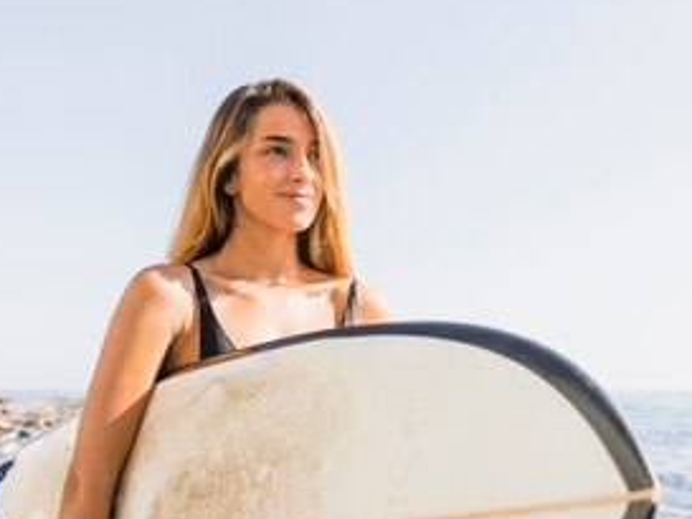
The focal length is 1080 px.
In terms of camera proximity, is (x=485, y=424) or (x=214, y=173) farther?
(x=214, y=173)

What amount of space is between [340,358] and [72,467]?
590 millimetres

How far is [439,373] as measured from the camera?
1.98m

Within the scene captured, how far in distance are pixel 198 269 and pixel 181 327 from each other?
0.52 feet

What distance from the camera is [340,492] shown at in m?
2.01

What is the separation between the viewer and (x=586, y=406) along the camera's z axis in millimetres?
1740

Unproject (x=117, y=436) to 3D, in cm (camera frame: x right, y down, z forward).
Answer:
(-45, 36, 221)

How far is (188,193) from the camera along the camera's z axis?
8.08 ft

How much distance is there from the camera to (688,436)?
36178 millimetres

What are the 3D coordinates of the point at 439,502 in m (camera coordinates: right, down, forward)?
(0.16, 0.43, 1.86)

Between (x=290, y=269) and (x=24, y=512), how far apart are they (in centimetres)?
89

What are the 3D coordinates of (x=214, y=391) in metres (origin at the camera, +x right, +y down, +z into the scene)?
(-0.26, 0.27, 2.20)

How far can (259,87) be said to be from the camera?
2442mm

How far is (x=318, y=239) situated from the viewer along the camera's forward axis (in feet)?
8.43

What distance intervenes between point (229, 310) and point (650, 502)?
1.06 meters

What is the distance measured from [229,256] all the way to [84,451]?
52 cm

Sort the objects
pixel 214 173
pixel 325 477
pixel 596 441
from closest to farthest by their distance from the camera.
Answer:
1. pixel 596 441
2. pixel 325 477
3. pixel 214 173

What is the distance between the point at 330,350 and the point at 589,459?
63 centimetres

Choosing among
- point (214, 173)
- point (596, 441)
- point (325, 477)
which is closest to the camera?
point (596, 441)

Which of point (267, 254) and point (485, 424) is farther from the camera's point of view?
point (267, 254)

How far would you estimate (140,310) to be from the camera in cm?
216

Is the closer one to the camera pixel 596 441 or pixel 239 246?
pixel 596 441

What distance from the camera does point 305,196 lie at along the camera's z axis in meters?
2.39
